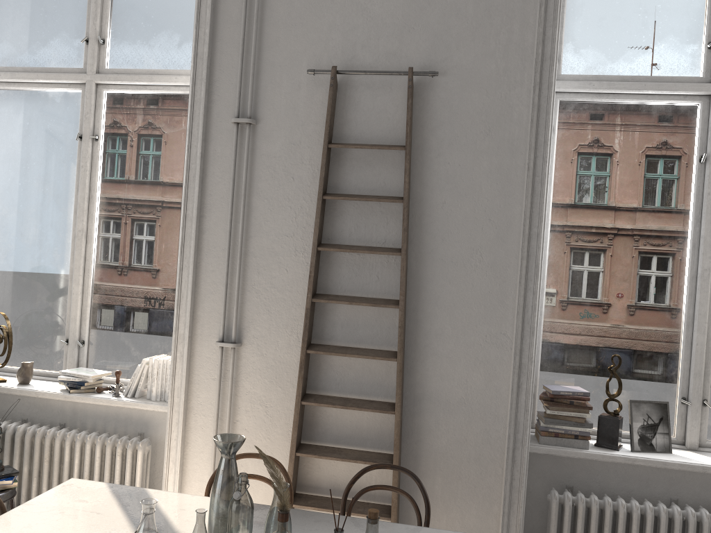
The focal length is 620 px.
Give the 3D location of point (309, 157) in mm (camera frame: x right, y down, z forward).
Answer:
(-237, -588, 3158)

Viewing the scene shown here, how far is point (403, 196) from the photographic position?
308 centimetres

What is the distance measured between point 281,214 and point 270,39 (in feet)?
2.98

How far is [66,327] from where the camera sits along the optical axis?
392 cm

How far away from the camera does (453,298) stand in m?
3.03

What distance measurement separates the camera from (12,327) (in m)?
4.01

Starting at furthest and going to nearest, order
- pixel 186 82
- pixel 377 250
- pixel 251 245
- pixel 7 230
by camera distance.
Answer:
pixel 7 230 → pixel 186 82 → pixel 251 245 → pixel 377 250

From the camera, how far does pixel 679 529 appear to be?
2936 millimetres

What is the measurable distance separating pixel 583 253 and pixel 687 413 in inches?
39.6

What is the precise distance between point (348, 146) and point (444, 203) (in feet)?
1.80

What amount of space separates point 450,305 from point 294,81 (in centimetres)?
139

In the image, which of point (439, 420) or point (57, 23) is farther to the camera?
point (57, 23)

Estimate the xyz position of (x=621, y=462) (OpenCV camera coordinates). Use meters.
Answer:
(1.33, 0.96, 3.09)

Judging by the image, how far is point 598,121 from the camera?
3.41m

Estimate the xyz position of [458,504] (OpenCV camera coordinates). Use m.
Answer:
(0.51, 1.15, 3.02)

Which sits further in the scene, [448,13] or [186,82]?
[186,82]

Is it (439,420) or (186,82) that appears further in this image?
(186,82)

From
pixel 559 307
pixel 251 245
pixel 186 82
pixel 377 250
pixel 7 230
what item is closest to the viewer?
pixel 377 250

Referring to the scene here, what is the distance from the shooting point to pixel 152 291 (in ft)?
12.6

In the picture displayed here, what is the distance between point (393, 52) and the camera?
10.1ft

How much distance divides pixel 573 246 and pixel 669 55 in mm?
1147

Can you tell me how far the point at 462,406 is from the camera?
3.02 metres

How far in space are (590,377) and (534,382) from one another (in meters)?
0.30
